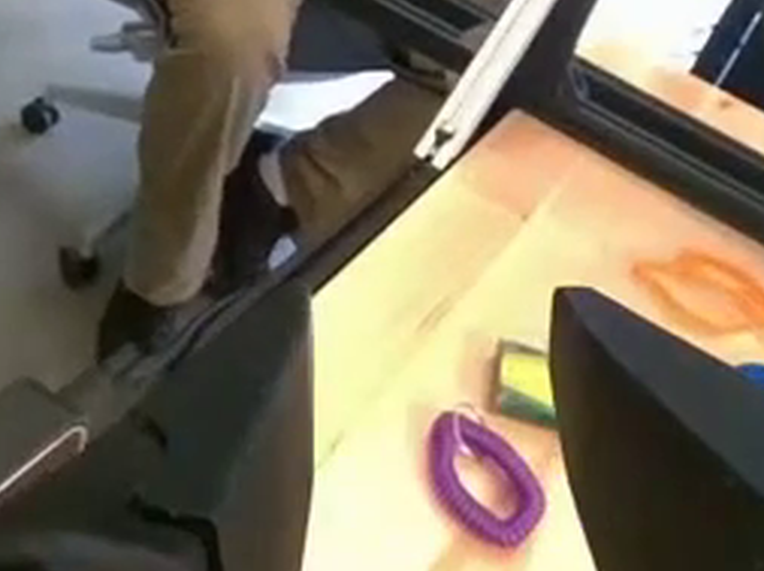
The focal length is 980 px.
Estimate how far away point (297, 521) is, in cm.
9.0
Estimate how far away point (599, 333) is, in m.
0.09
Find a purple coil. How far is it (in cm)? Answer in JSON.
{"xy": [454, 427], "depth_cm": 38.8}
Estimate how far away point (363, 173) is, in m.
1.43
